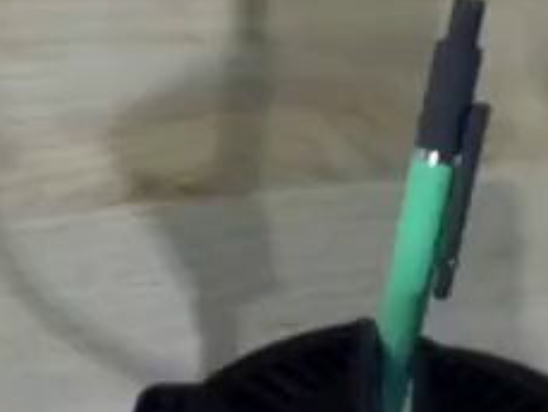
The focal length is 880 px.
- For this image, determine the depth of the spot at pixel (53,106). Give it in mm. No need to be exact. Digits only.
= 270
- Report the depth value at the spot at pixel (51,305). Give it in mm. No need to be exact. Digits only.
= 281
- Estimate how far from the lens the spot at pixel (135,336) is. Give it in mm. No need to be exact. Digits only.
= 285
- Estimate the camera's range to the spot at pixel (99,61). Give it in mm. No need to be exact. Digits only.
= 268
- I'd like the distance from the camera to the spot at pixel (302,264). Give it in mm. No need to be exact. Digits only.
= 283
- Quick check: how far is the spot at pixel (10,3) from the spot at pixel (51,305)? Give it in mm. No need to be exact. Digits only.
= 89
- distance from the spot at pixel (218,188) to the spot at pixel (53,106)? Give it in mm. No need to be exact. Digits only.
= 53
